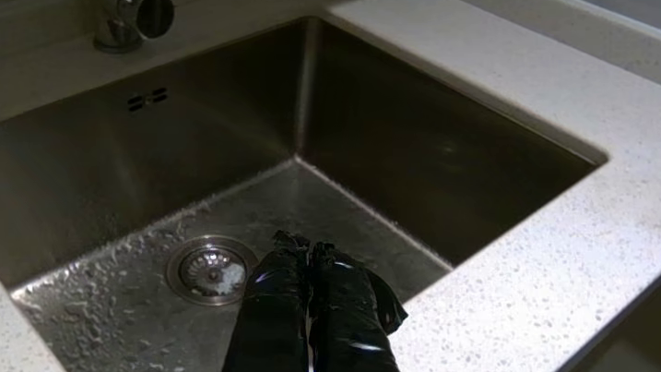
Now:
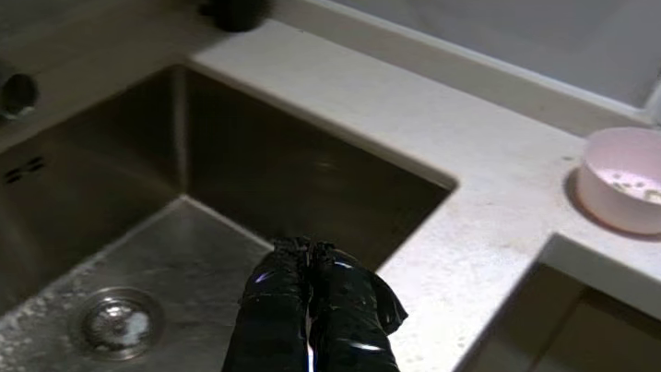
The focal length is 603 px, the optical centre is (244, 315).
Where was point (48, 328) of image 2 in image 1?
[145, 264]
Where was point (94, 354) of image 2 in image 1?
[186, 296]
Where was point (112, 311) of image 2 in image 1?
[209, 258]
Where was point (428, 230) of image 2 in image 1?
[570, 198]
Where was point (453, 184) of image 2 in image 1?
[601, 158]
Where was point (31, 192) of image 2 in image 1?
[150, 124]
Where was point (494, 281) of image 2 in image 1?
[643, 259]
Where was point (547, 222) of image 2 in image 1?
out of view
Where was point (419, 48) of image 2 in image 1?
[578, 18]
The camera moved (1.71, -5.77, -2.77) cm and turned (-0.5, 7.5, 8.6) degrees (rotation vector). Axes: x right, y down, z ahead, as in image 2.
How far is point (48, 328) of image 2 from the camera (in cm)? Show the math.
Same point in image 1: (145, 264)
Lens distortion: small
Corrected for the turn = (145, 264) rotated by (0.5, -7.5, -8.6) degrees = (55, 279)
Disparity in y = 279 - 328 = -49 px
Pixels from centre = 279 - 315 = -36 px
Depth = (focal length × move down - pixels from centre × move ahead) / disparity = (603 × (-5.77) - (-36) × (-2.77)) / (-49) = (-3479.31 - 99.72) / (-49) = -3579.03 / (-49) = 73.0 cm
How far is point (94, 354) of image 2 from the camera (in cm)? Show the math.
Same point in image 1: (186, 296)
Lens distortion: small
Corrected for the turn = (186, 296) rotated by (0.5, -7.5, -8.6) degrees = (102, 305)
Disparity in y = 305 - 354 = -49 px
Pixels from centre = 305 - 315 = -10 px
Depth = (focal length × move down - pixels from centre × move ahead) / disparity = (603 × (-5.77) - (-10) × (-2.77)) / (-49) = (-3479.31 - 27.7) / (-49) = -3507.01 / (-49) = 71.6 cm
